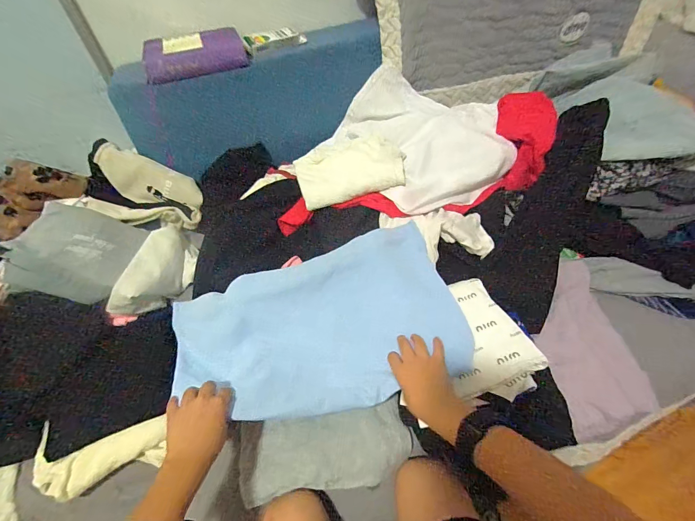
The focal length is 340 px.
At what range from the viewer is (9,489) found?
51.6cm

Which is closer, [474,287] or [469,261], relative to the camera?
[474,287]

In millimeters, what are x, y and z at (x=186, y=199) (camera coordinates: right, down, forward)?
(-348, -132, 728)

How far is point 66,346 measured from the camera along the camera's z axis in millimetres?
592

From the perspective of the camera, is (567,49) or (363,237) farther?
(567,49)

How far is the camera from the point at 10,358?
21.61 inches

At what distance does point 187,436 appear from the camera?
36.5 centimetres

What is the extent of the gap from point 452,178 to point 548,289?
0.266m

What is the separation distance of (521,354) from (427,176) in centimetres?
36.4

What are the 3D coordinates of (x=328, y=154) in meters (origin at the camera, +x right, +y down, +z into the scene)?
(-0.041, -0.234, 0.740)

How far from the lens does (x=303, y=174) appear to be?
688 millimetres

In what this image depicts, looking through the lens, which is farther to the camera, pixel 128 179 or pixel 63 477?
pixel 128 179

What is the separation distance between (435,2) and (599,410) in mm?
785

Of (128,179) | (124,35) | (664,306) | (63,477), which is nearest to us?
(63,477)

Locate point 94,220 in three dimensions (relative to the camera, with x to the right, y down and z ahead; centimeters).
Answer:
(-47.5, -7.5, 63.0)

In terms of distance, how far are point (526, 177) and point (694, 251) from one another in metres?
0.320

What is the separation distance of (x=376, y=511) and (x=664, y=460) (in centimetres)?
79.4

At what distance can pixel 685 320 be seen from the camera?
0.599 meters

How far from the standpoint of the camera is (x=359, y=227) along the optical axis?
25.82 inches

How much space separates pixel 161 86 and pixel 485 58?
70.7cm

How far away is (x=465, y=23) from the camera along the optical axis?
0.704 m

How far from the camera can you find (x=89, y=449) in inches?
20.28

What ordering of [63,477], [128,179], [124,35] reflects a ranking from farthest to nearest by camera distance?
[124,35], [128,179], [63,477]
